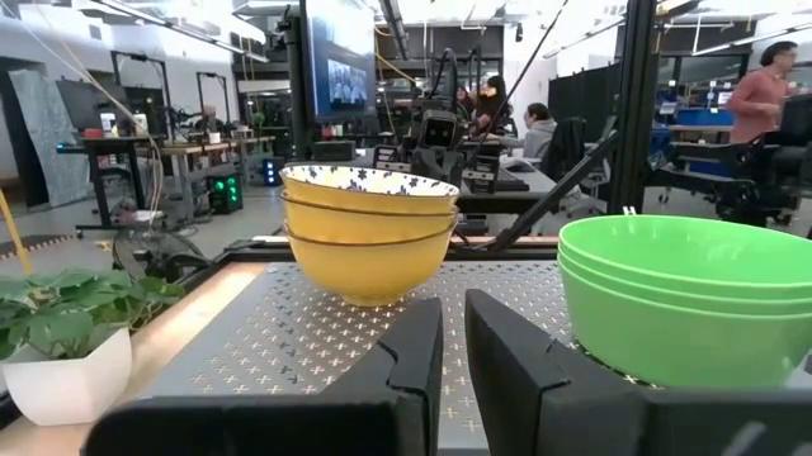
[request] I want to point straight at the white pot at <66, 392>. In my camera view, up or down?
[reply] down
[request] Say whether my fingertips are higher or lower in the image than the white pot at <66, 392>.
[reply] higher
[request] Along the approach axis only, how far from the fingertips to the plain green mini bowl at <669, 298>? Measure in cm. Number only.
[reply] 5.4
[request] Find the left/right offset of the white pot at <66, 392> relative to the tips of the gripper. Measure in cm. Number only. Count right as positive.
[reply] -30.2
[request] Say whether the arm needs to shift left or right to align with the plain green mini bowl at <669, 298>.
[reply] right
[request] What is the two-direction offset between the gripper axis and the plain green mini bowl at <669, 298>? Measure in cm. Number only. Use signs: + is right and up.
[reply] 9.8, -2.9
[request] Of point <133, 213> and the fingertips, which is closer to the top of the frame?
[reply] point <133, 213>
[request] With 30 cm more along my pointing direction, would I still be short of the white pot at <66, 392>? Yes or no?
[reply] no
